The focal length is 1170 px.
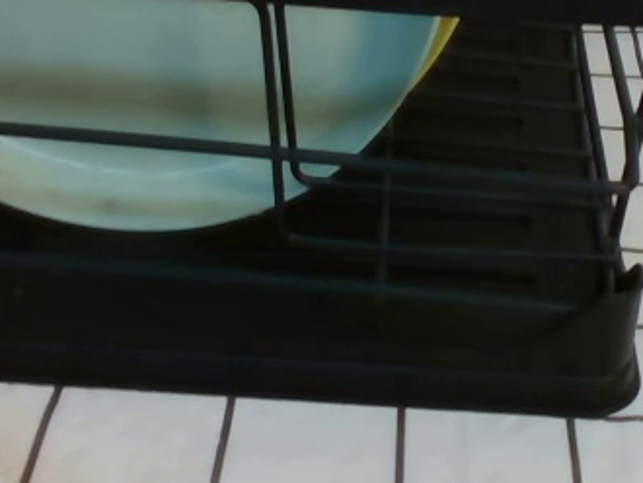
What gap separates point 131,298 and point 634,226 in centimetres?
15.5

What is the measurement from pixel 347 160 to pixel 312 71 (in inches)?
1.75

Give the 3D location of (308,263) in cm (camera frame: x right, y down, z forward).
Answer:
(-0.4, 0.6, 33.0)

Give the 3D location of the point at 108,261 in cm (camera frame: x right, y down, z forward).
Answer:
(-5.8, 0.6, 32.4)

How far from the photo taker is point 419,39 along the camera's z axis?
0.312m

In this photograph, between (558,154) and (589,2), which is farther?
(558,154)

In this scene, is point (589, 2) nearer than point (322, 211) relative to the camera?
Yes

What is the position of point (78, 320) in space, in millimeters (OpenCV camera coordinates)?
(-63, 21, 310)

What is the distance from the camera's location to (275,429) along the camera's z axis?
0.291 m

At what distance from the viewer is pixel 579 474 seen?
0.282 metres

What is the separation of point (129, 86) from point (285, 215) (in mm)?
61

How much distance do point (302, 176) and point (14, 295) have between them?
3.23 inches

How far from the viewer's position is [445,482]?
27.9cm

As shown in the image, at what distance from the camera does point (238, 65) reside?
13.32 inches

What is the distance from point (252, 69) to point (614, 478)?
0.494 ft

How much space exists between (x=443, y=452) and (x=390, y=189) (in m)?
0.084

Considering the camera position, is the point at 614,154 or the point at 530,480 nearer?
the point at 530,480

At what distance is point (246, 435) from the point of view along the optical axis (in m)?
0.290

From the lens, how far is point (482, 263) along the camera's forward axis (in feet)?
1.074

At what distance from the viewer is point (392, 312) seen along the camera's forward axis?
307 millimetres

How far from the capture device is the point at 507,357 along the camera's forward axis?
0.297m
